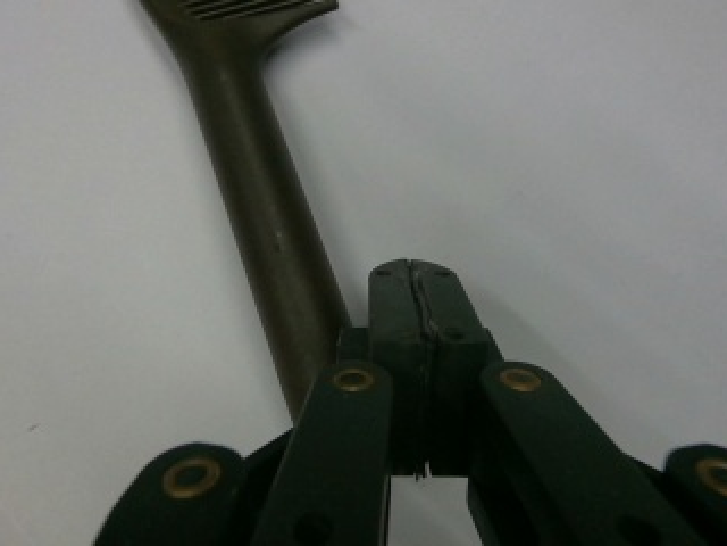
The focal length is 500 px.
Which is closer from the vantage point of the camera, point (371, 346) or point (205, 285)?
point (371, 346)

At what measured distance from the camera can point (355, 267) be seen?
123 mm

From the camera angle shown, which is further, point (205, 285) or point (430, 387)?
point (205, 285)

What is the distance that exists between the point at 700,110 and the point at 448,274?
9.6 cm

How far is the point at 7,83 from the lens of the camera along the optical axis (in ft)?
0.440

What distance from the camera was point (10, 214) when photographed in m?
0.126

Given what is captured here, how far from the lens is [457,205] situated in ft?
0.414

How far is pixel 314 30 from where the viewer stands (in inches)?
5.41

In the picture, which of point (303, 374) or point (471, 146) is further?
point (471, 146)

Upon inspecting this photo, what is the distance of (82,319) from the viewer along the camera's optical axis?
120mm

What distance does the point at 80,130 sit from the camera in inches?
5.16

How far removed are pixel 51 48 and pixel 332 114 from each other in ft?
0.266

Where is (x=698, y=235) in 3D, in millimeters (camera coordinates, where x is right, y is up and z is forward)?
(86, 10, 125)

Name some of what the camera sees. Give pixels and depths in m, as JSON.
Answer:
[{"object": "handle", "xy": [262, 192], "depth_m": 0.095}]

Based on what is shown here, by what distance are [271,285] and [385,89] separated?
7.0 cm

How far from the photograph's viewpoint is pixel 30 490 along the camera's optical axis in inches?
4.40

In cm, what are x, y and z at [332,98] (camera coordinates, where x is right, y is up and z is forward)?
(-0.8, 4.7, 13.3)
